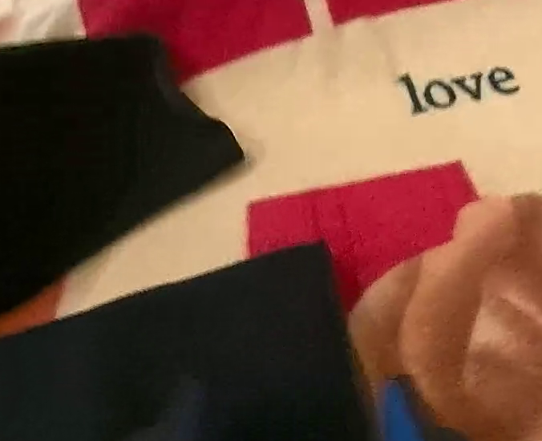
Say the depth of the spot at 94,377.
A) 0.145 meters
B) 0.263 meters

A

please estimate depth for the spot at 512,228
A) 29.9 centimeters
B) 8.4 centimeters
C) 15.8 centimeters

C

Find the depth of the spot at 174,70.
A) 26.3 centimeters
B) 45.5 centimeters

A

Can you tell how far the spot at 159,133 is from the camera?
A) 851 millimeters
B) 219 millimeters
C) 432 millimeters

B

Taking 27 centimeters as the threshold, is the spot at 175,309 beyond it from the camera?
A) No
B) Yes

A

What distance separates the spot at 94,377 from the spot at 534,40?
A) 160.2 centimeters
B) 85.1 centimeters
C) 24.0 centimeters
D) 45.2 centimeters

C

